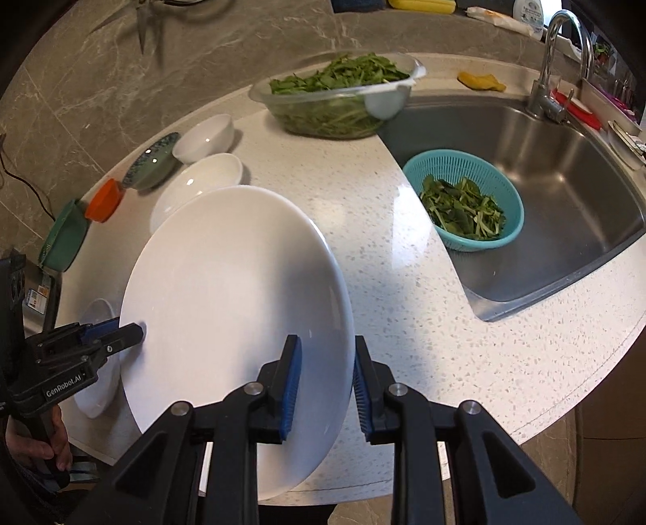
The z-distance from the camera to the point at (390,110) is 10 inches.
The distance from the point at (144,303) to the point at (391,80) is 16 inches.
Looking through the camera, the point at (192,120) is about 15 inches away.
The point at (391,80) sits 10 inches from the camera.
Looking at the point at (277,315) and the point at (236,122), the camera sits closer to the point at (277,315).
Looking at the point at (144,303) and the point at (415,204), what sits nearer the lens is the point at (144,303).
